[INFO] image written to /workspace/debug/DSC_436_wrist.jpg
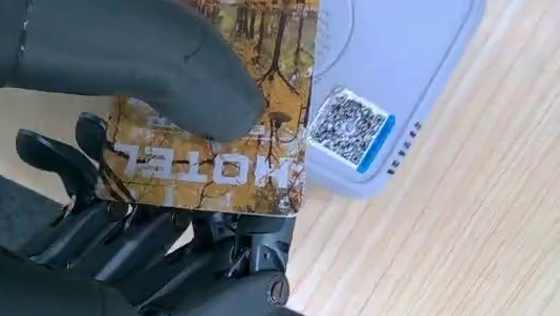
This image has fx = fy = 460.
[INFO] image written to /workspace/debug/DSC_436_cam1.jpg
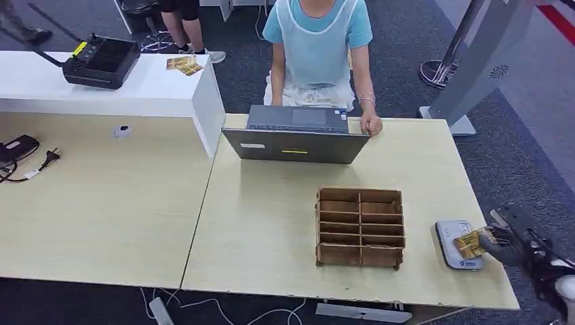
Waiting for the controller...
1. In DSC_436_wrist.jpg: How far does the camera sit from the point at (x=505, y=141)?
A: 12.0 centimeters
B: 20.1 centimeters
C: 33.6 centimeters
B
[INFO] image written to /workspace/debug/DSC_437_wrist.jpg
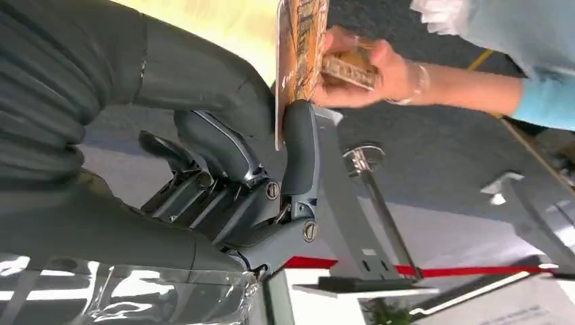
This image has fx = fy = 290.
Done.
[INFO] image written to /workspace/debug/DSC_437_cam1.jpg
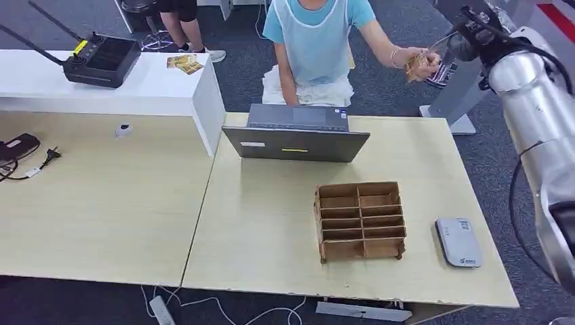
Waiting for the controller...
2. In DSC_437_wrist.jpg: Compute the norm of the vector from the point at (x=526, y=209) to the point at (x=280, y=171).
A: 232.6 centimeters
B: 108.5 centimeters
A
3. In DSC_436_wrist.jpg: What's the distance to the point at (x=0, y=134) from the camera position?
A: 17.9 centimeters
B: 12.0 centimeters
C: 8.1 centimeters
A
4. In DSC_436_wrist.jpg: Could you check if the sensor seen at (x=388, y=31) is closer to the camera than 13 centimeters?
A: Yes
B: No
B
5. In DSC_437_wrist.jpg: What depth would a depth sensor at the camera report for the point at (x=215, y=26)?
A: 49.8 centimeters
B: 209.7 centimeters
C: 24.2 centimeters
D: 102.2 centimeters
A
